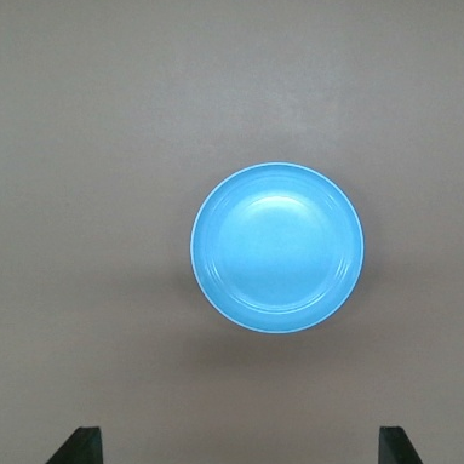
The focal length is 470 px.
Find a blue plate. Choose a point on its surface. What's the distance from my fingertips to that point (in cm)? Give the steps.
Where the fingertips would meet: pixel (242, 437), depth ~ 16.4 cm
Blue plate: pixel (276, 245), depth ~ 55.6 cm
Forward = object depth - fingertip depth = 55.6 - 16.4 = 39.2 cm
Right of the fingertips ~ 1.7 cm
Down from the fingertips ~ -7.9 cm
Straight-line distance = sqrt(forward**2 + right**2 + down**2) = sqrt(39.2**2 + 1.7**2 + (-7.9)**2) = 40.0 cm
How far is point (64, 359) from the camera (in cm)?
58.3
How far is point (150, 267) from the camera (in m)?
0.56
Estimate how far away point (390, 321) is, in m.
0.58
